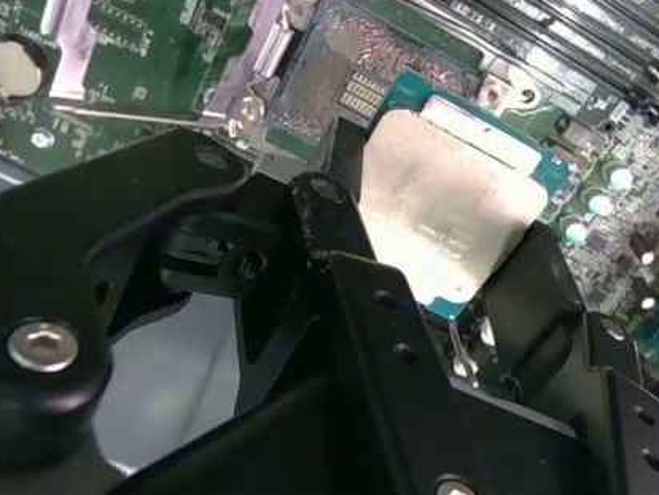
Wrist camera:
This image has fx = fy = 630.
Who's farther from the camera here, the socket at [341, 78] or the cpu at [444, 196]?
The socket
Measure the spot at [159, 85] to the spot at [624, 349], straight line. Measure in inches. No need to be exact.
7 inches
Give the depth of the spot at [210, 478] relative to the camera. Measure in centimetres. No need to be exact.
6 centimetres
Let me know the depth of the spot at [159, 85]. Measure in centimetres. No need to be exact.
23 centimetres
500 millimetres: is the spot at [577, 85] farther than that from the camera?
No
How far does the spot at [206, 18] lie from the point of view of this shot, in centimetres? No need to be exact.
21 centimetres
